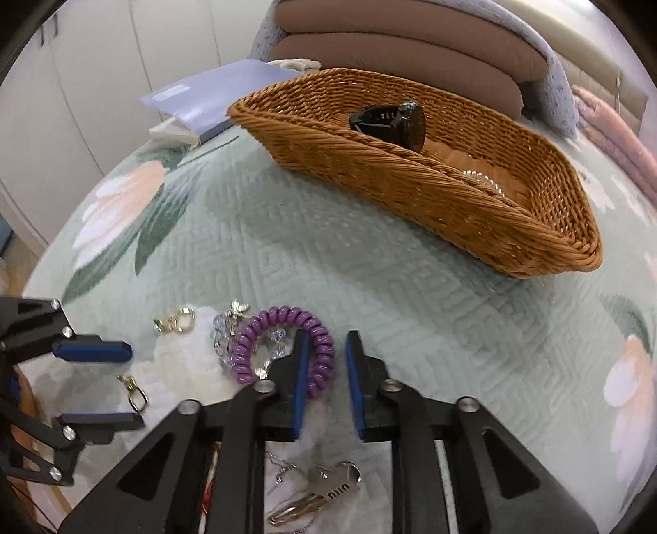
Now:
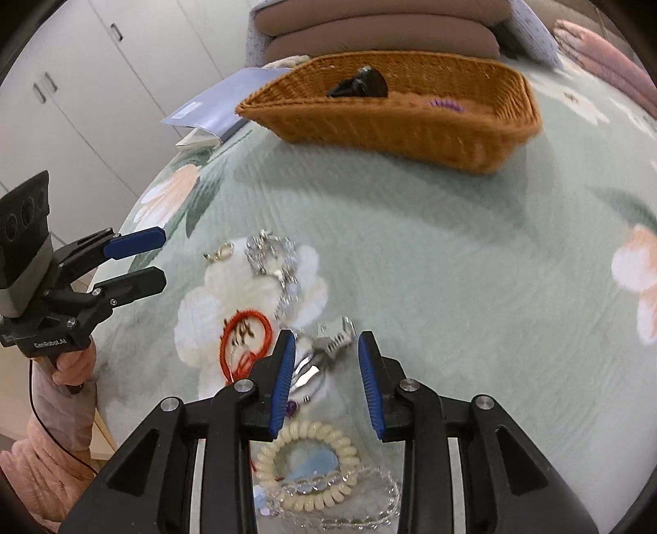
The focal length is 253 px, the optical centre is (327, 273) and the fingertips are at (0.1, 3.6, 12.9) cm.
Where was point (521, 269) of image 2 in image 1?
[536, 400]
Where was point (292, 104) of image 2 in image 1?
[308, 126]
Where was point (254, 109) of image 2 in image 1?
[255, 118]
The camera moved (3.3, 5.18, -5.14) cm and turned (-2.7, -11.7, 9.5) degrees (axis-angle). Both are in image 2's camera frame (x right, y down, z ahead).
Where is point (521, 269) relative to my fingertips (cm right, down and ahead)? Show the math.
In image 1: (536, 400)
Lens distortion: too large to triangulate
Depth: about 12.3 cm
Right of the camera: about 12.1 cm
Down from the camera: about -0.3 cm
Offset = (right, down, depth) - fingertips = (12.1, -0.3, 12.3) - (0.1, 3.6, 12.9) = (12.0, -3.9, -0.6) cm
Between the fingers? no
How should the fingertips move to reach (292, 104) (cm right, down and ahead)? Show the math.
In image 1: (308, 126)
Lens distortion: too large to triangulate
Depth: about 17.6 cm
Right of the camera: about -2.9 cm
Down from the camera: about -14.2 cm
Offset = (right, down, depth) - fingertips = (-2.9, -14.2, 17.6) - (0.1, 3.6, 12.9) = (-3.0, -17.8, 4.7) cm
Between the fingers? no
